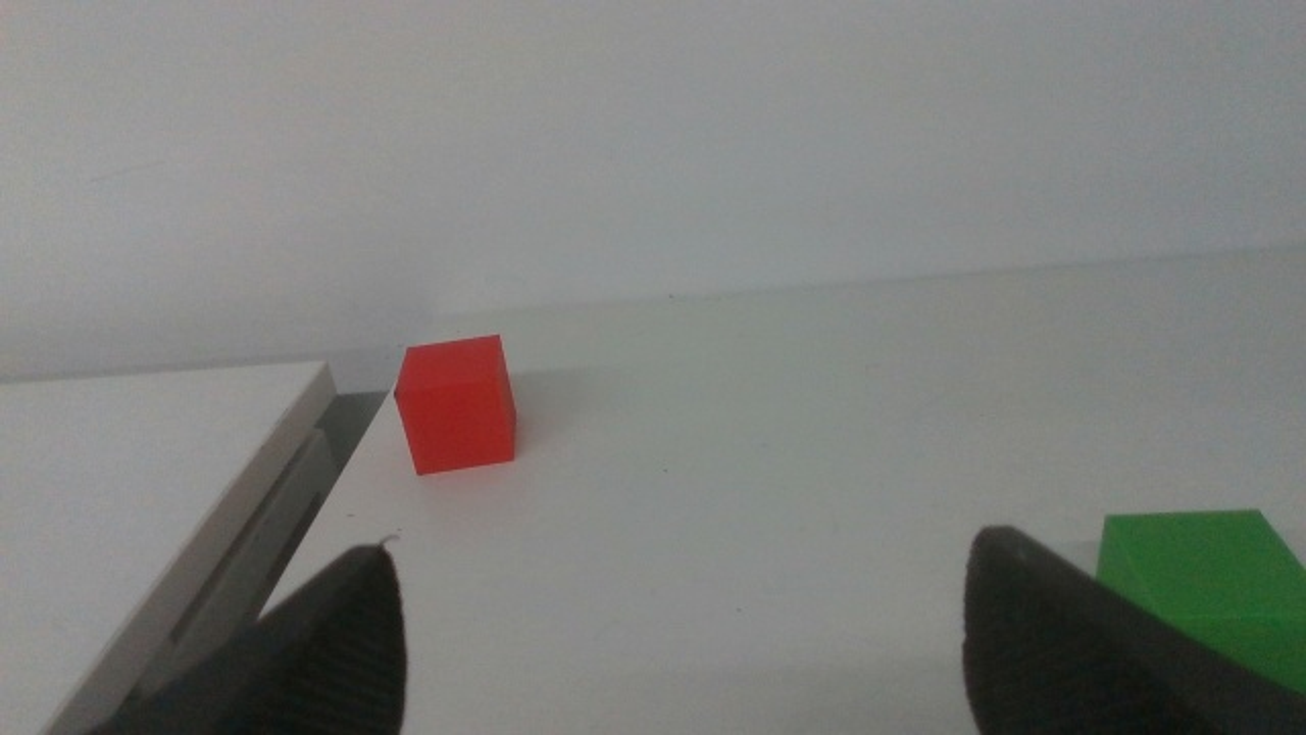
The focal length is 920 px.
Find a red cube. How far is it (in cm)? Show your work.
Pixel: (451, 390)
Endpoints: (445, 343), (465, 466)
Apparent span = sqrt((465 - 445)^2 + (466 - 343)^2) = 125 px
Physical span ≈ 6.7 cm
Depth = focal length * physical span / apparent span = 920 * 6.7 / 125 = 49.3 cm
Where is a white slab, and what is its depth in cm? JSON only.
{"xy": [678, 578], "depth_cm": 39.2}
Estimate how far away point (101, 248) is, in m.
0.65
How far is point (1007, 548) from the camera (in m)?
0.11
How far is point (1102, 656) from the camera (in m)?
0.09
